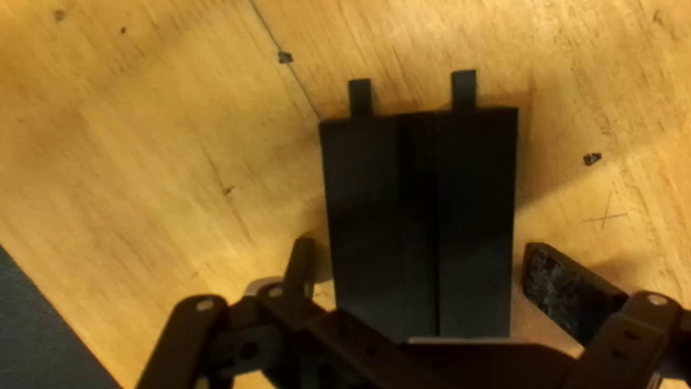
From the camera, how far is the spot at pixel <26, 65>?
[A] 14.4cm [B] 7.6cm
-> [A] 14.4cm
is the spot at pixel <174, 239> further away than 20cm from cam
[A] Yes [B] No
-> [B] No
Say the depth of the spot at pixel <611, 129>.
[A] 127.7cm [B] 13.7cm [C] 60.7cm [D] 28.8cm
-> [B] 13.7cm
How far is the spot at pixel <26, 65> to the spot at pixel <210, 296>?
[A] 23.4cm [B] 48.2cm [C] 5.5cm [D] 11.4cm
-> [D] 11.4cm
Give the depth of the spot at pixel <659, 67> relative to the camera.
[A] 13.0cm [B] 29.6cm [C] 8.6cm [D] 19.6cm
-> [A] 13.0cm
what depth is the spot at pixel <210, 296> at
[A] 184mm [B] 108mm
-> [B] 108mm
